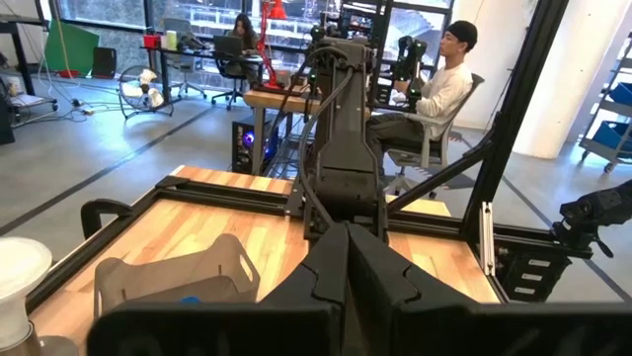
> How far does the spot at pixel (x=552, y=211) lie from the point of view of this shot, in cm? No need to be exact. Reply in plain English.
Along the camera's viewing axis, the spot at pixel (x=552, y=211) is 295 cm out.
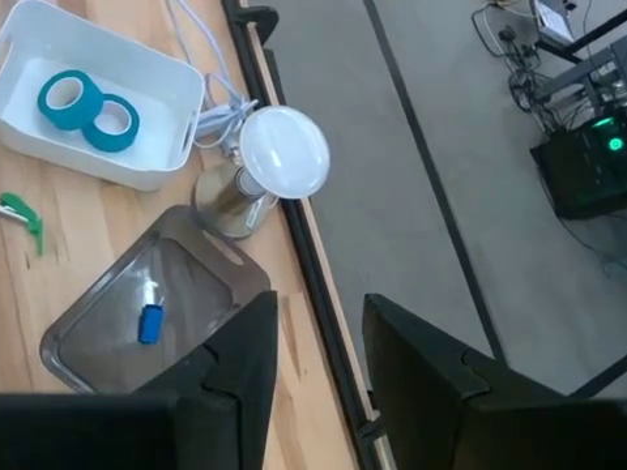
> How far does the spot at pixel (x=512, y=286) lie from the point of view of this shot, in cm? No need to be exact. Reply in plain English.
Along the camera's viewing axis, the spot at pixel (x=512, y=286) is 227 cm out.
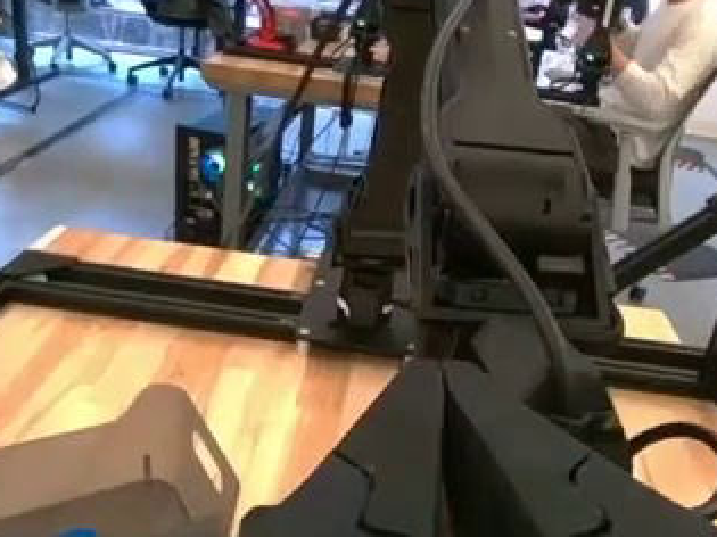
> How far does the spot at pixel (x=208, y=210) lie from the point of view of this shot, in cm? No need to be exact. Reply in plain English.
Along the camera's viewing axis, the spot at pixel (x=208, y=210) is 261 cm out.
